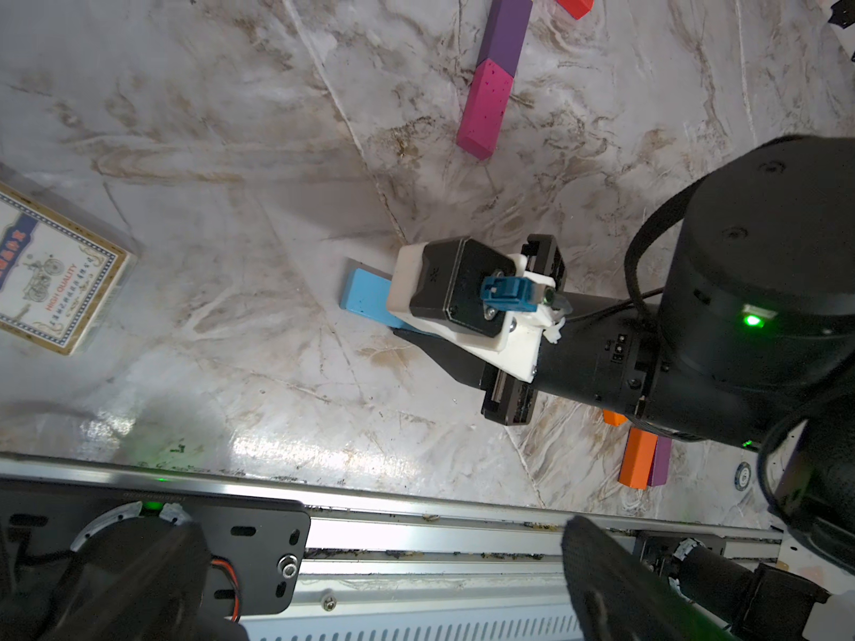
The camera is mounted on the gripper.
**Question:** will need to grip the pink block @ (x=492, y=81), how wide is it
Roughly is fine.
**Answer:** 3 cm.

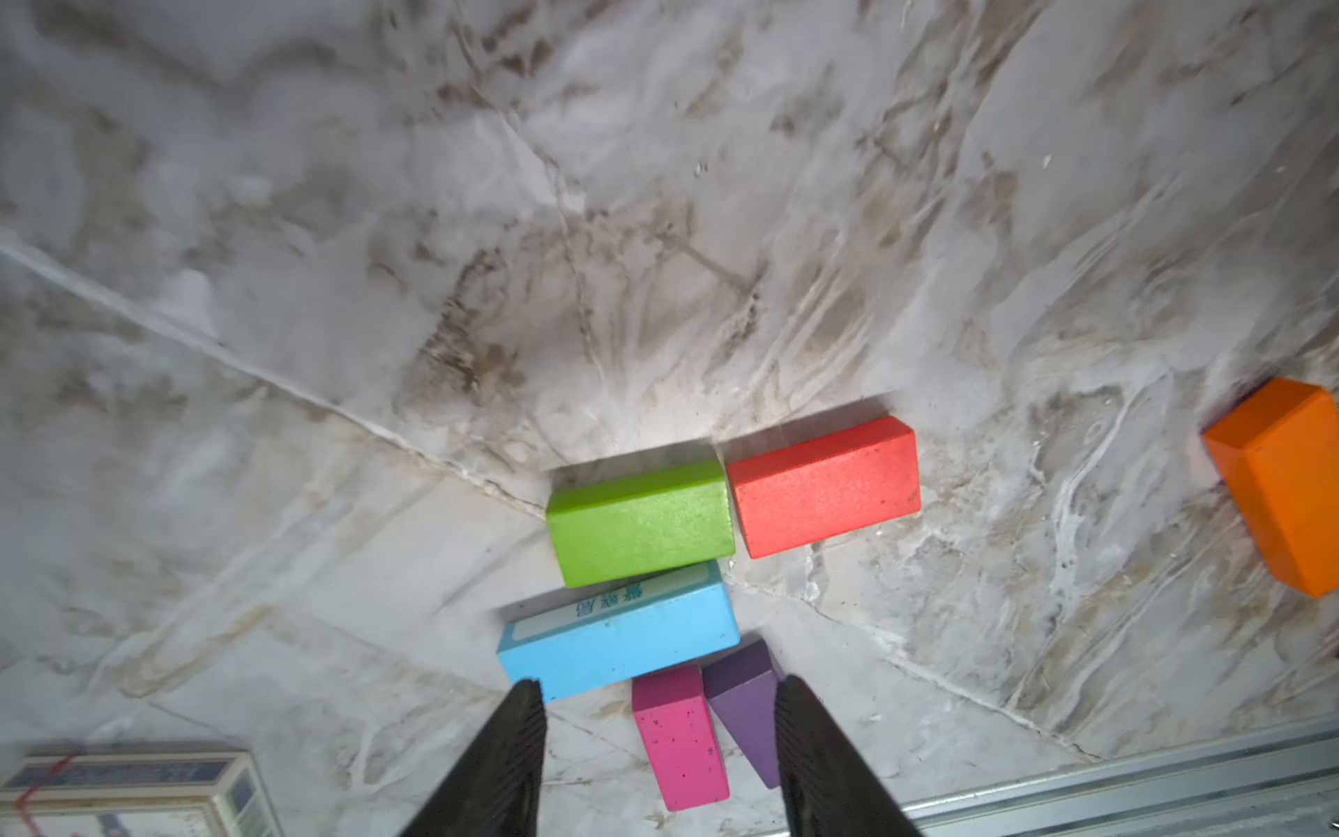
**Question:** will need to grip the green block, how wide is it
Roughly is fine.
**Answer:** 3 cm.

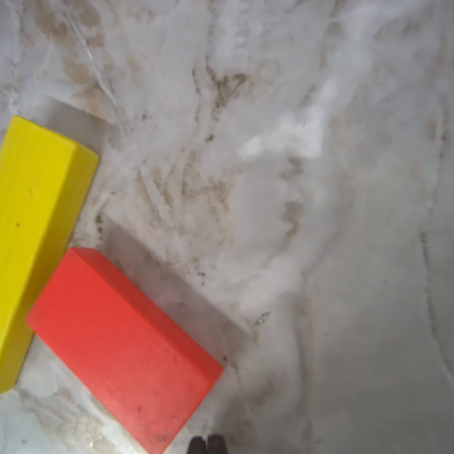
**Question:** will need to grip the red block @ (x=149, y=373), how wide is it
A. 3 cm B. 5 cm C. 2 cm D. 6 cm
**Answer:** A

